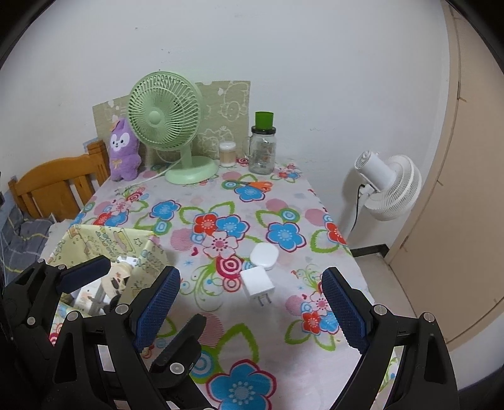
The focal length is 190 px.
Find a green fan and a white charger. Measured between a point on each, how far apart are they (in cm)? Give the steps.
Green fan: pixel (165, 103), depth ≈ 35.3 cm
White charger: pixel (258, 284), depth ≈ 27.0 cm
Difference across the image ≈ 40.6 cm
Depth difference = 35.3 − 27.0 = 8.3 cm
Distance = √(difference across the image² + depth difference²) = √(40.6² + 8.3²) = 41.4 cm
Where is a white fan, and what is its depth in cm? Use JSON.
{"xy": [391, 192], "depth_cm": 56.5}
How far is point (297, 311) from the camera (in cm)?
25.6
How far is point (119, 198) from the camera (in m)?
0.482
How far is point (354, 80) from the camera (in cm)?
51.0
